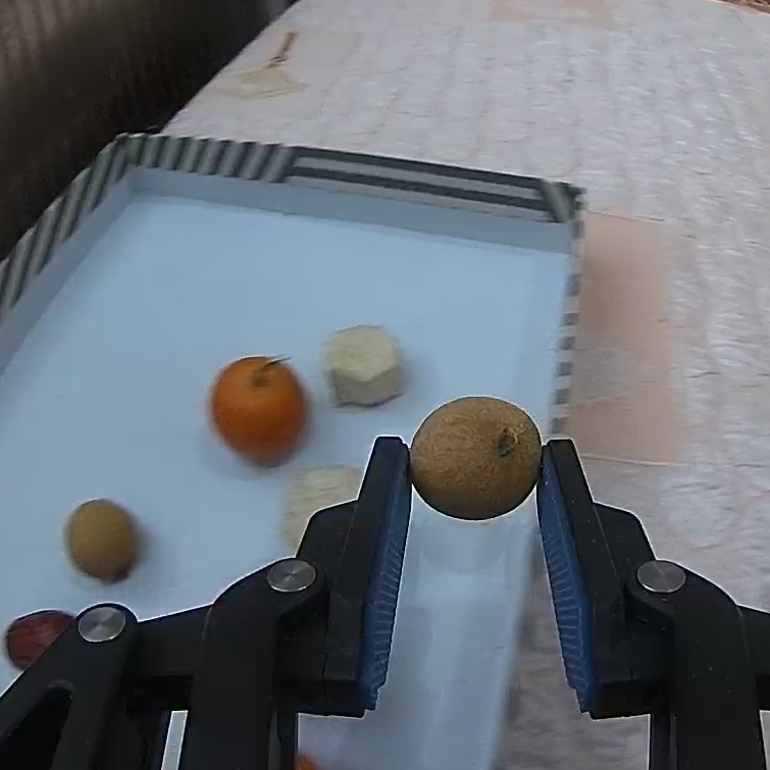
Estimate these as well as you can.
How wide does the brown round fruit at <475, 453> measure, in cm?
2.4 centimetres
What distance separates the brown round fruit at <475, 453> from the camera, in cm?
11.2 centimetres
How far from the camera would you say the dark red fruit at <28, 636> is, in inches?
5.1 inches
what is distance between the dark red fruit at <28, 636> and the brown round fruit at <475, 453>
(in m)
0.145 metres
